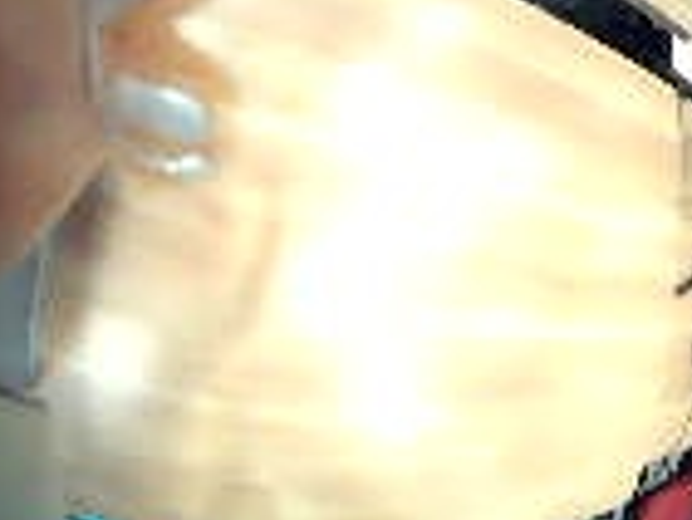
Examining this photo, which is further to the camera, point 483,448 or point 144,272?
point 483,448

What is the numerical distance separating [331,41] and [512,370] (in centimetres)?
41.8

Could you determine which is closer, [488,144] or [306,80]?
[306,80]

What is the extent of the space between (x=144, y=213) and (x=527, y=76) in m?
0.453

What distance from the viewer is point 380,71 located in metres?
0.353

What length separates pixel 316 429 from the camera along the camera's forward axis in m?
0.382

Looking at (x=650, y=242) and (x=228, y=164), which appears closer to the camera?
(x=228, y=164)

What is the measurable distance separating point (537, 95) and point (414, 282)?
0.903 ft

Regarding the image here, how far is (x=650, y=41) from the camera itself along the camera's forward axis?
102.1cm

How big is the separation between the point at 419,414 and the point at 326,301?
0.158 meters

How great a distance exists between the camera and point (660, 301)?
17.71 inches

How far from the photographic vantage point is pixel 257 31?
0.330 m

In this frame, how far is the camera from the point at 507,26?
1.212 ft

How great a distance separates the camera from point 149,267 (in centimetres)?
34.2

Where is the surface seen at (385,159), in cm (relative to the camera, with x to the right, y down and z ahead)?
(3.7, -9.9, 36.4)

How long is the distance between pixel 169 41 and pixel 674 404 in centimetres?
95.9

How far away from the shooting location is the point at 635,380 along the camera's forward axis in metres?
0.453

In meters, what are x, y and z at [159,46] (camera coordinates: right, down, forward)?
(-0.197, -0.190, 0.317)

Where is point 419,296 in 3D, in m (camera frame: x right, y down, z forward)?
(0.073, 0.039, 0.384)

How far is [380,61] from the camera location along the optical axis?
13.86 inches

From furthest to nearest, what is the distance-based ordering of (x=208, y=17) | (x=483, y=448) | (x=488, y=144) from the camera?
(x=483, y=448), (x=488, y=144), (x=208, y=17)

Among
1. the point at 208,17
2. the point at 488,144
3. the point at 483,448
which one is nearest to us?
the point at 208,17

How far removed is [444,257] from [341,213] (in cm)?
11.6
